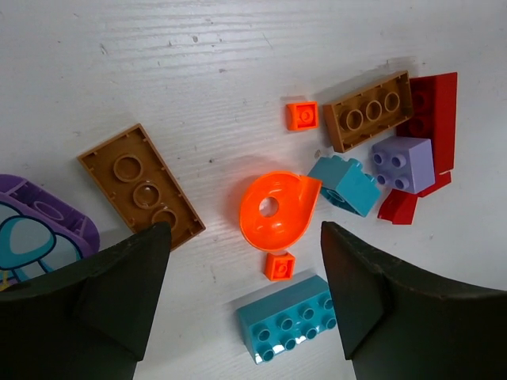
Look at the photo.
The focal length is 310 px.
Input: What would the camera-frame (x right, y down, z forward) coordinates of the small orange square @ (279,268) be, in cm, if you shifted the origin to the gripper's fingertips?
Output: 2.1, 3.1, 4.9
